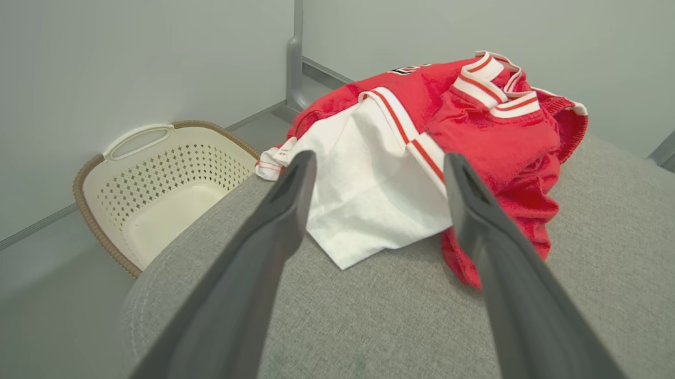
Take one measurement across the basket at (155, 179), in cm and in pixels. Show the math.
Physical size ≈ 27.2 cm
Opposite edges: (94, 235), (217, 125)
Size in pixels = sqrt((217 - 94)^2 + (235 - 125)^2) = 165 px
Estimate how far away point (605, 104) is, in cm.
65.7
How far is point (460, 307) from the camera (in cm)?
21.5
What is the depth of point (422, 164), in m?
0.196
